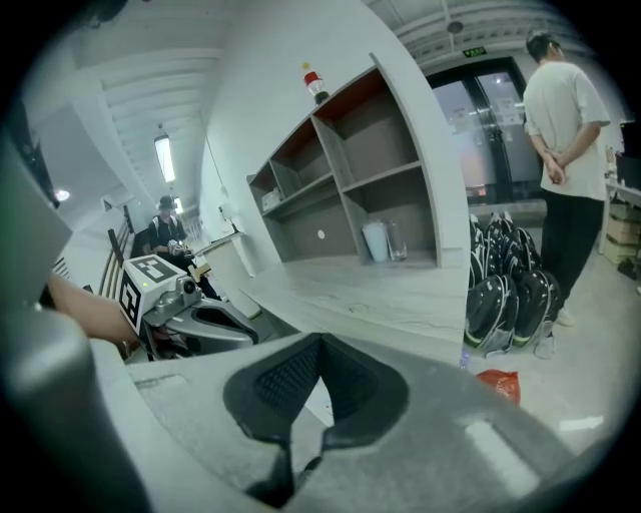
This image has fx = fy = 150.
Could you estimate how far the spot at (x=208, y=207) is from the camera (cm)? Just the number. 251.7
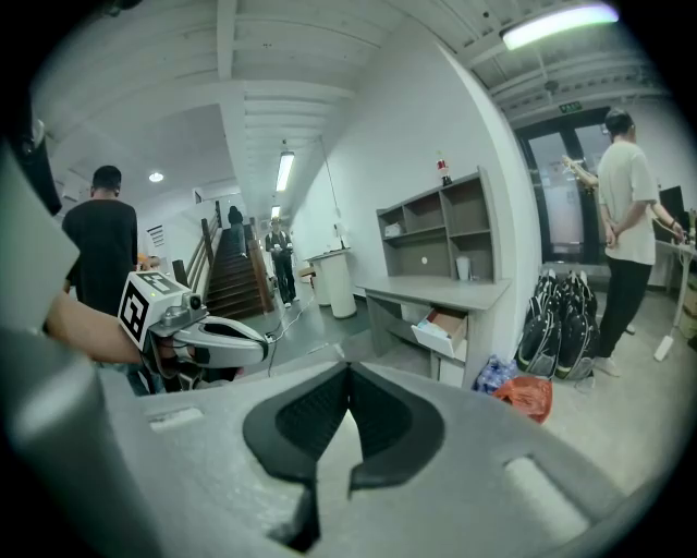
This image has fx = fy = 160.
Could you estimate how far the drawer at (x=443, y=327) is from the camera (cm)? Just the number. 71.8
